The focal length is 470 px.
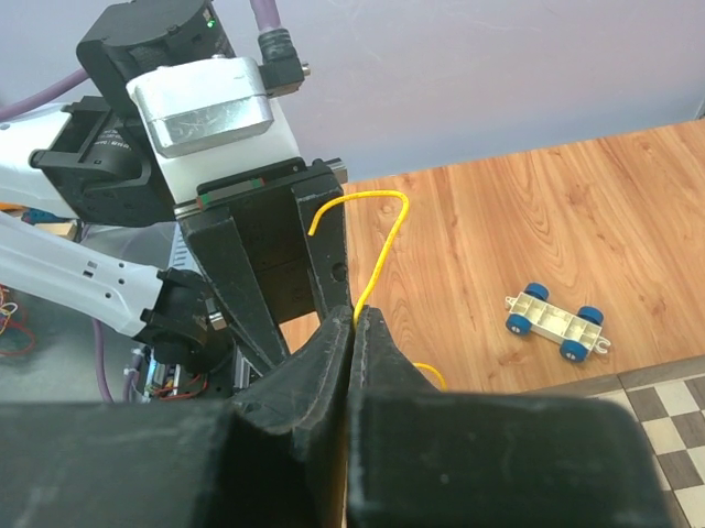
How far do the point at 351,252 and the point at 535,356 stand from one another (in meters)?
0.277

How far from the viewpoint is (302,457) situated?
56 millimetres

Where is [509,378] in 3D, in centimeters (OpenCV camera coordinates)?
(17.6, 12.8, 52.2)

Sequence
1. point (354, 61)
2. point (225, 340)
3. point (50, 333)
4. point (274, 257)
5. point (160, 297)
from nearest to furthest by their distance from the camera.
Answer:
point (274, 257) → point (160, 297) → point (225, 340) → point (354, 61) → point (50, 333)

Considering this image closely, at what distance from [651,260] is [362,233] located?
373 millimetres

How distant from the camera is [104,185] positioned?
287mm

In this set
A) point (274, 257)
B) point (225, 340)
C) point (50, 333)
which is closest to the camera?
point (274, 257)

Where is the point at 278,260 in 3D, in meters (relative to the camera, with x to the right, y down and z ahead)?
(-0.036, -0.002, 0.233)

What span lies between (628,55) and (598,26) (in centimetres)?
7.2

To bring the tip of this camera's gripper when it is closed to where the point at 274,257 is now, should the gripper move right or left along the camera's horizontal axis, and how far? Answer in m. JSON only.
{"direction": "left", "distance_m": 0.037}

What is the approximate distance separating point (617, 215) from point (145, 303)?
22.90 inches

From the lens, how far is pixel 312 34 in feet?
1.934

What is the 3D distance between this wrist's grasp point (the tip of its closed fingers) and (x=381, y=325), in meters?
0.029

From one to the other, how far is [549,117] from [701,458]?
0.495m

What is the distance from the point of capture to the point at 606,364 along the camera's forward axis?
50.7 centimetres

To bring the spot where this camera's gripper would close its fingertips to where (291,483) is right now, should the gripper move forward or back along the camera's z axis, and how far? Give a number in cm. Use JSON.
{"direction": "back", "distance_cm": 9.5}

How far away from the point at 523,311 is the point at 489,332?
47 millimetres

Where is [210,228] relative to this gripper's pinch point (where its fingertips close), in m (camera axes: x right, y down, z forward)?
(-0.057, -0.032, 0.045)

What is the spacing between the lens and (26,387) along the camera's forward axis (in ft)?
2.101

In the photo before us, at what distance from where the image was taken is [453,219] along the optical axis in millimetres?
661

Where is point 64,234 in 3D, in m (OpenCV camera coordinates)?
(-0.461, -0.047, 0.770)

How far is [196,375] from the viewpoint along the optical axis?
1.917ft

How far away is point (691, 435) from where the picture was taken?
0.432 meters

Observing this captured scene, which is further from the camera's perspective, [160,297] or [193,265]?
[193,265]

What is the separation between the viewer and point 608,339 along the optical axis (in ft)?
1.710

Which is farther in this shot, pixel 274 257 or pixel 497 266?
pixel 497 266
